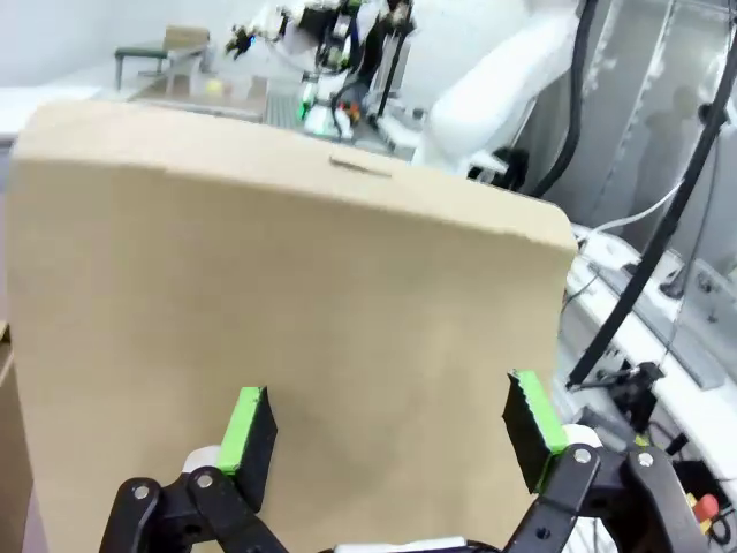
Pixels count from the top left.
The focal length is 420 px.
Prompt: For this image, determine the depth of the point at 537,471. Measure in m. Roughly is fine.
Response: 0.10 m.

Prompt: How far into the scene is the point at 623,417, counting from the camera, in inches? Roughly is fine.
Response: 26 in.

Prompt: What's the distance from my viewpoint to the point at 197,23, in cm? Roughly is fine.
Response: 238 cm.

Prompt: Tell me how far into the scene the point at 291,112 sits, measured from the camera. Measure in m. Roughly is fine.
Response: 1.84 m.

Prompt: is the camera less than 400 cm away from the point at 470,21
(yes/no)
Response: Yes.

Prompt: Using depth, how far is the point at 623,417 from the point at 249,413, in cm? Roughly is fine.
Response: 78 cm.

